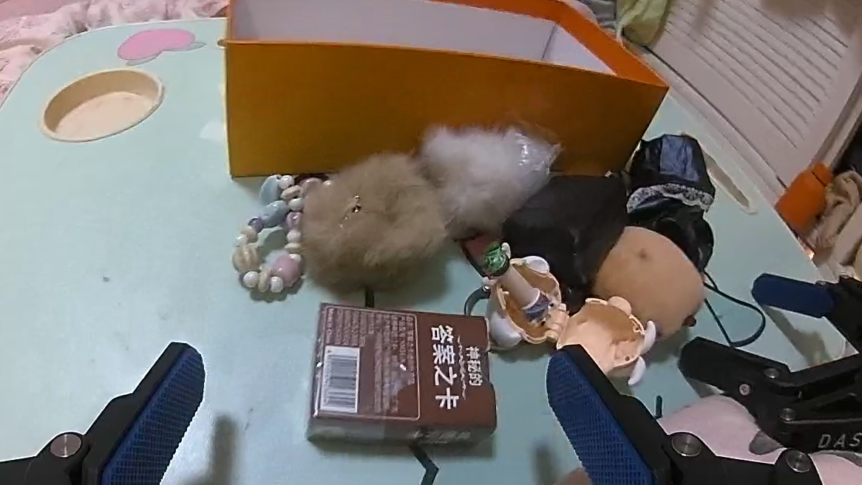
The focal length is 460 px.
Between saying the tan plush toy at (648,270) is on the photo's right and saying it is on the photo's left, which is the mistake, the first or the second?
the second
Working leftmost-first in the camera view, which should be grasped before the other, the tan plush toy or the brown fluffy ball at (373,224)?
the brown fluffy ball
